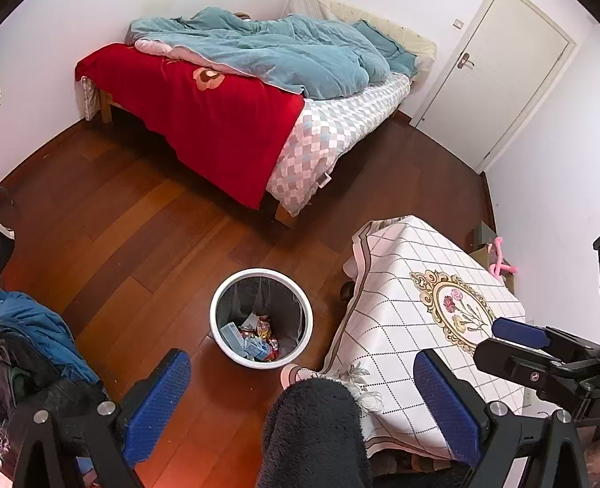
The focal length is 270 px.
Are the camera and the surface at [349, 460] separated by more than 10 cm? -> yes
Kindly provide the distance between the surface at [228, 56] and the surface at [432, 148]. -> Around 215.4 cm.
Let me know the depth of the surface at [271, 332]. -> Approximately 80.0 cm.
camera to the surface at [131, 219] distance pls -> 95.2 cm from the camera.
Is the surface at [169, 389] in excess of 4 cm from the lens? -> yes
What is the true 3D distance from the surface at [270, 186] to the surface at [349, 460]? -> Around 84.9 cm.
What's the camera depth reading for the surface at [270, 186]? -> 94.6 cm or so.
